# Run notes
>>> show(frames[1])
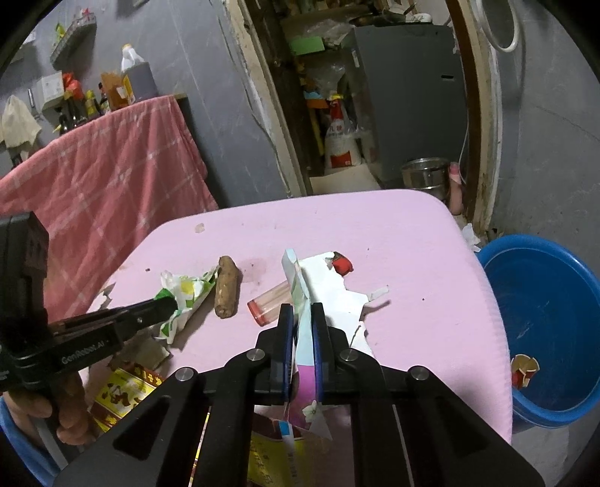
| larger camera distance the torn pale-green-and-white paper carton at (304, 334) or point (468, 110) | Point (468, 110). |
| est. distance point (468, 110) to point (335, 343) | 36.8in. |
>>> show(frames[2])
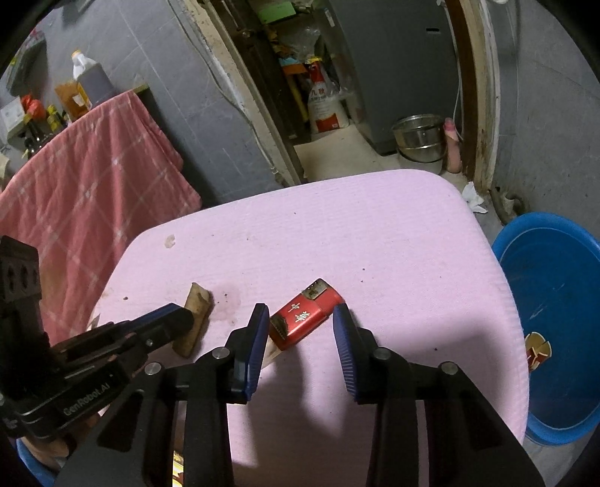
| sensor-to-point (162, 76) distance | 16.0in. |
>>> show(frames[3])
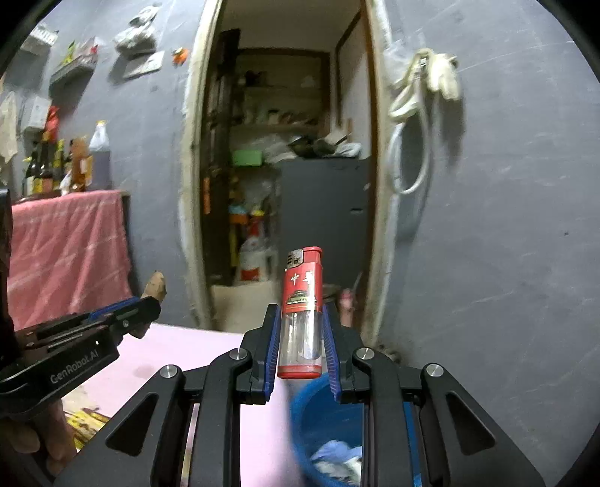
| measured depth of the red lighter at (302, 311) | 4.6in. |
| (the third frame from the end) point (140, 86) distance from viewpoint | 15.1in. |
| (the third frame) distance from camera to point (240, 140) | 69.6in. |
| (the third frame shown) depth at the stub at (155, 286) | 6.2in. |
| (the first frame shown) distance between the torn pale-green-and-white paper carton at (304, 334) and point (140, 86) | 27.3in. |
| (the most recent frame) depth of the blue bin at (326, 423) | 14.8in. |
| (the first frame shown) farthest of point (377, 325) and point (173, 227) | Point (173, 227). |
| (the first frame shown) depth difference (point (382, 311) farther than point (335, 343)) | 1.9in. |
